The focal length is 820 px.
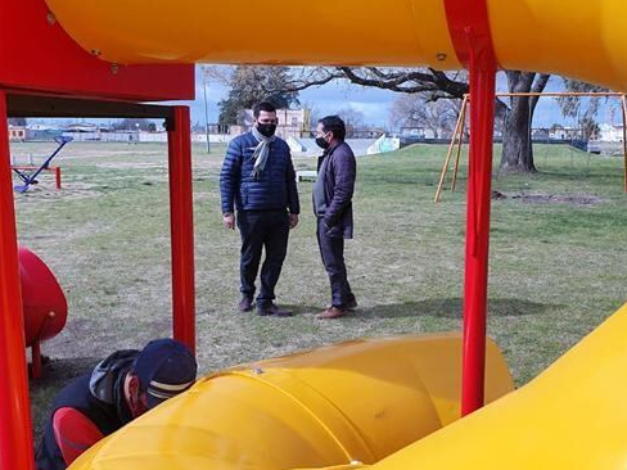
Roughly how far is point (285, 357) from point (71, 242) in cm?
750

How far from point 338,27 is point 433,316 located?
4.69 m

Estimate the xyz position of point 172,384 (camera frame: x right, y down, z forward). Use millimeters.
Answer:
(-453, 483, 2672)

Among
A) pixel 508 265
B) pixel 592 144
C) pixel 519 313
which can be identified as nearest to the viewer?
pixel 519 313

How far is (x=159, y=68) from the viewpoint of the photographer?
2660 millimetres

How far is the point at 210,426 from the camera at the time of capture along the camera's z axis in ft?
6.76

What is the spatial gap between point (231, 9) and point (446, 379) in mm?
1353

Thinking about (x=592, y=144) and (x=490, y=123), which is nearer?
(x=490, y=123)

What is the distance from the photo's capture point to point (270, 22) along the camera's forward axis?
1795mm

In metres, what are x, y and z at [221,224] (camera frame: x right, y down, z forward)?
(-1.21, -0.14, 10.94)

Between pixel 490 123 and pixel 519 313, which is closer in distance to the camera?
pixel 490 123

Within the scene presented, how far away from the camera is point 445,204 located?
1360cm

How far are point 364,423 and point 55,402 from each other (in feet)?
4.21

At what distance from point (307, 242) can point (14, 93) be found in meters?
7.50

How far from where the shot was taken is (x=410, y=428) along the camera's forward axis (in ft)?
7.83

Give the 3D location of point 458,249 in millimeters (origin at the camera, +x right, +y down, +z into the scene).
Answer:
(1600, 163, 9069)

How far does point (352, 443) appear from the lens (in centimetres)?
225

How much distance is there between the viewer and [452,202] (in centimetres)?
1399

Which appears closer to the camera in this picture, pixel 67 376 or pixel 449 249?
pixel 67 376

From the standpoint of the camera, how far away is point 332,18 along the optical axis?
174 cm

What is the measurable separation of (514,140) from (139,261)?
15023 mm

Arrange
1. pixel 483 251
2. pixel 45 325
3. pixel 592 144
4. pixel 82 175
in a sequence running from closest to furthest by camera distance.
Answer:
pixel 483 251
pixel 45 325
pixel 82 175
pixel 592 144

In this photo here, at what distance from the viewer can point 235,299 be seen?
679 centimetres
